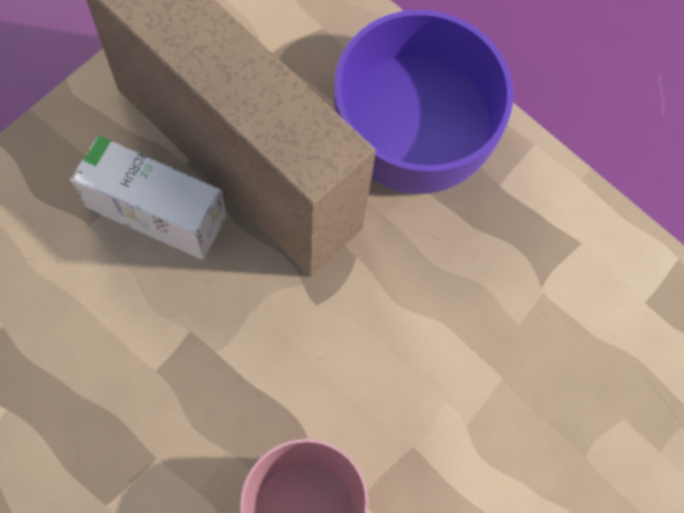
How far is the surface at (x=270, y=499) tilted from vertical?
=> about 90°
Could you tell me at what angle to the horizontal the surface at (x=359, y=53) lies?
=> about 87°
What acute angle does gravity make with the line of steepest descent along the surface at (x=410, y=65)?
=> about 90°
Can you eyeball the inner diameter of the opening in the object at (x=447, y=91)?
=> about 7 centimetres
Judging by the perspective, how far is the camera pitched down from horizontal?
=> about 71°
